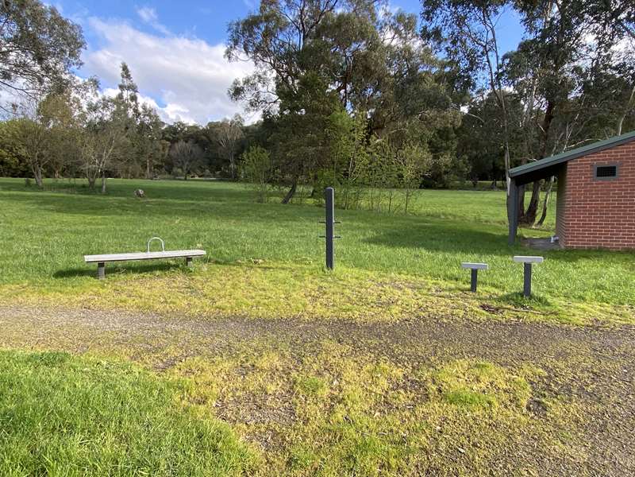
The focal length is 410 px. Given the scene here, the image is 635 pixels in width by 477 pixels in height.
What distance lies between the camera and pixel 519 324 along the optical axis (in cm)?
440

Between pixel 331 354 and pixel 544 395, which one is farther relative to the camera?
pixel 331 354

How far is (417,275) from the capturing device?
6.81 meters

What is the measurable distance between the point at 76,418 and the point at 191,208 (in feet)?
59.6

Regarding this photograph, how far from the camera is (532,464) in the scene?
2.21 metres

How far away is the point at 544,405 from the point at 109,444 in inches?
107

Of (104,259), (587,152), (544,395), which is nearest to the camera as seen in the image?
(544,395)

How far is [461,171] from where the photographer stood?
62000 mm

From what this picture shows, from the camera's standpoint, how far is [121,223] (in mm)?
13281

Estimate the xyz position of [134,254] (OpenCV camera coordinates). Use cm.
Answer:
(-290, 26, 646)

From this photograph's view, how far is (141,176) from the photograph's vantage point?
7550cm

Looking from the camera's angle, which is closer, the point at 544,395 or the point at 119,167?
the point at 544,395

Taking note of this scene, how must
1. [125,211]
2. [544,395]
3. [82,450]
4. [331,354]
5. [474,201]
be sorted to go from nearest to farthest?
[82,450]
[544,395]
[331,354]
[125,211]
[474,201]

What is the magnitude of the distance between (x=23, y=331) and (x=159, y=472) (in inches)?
110

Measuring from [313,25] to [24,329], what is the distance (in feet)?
89.7

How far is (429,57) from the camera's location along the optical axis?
24469 millimetres

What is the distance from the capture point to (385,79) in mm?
25234

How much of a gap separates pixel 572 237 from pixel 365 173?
1222 cm

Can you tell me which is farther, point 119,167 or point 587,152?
point 119,167

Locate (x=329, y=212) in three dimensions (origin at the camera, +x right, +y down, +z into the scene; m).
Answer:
(0.20, -0.44, 6.96)

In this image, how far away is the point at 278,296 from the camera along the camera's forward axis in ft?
17.6

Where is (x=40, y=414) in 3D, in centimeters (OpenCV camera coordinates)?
(-158, 100, 232)

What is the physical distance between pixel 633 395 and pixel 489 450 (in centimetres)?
145
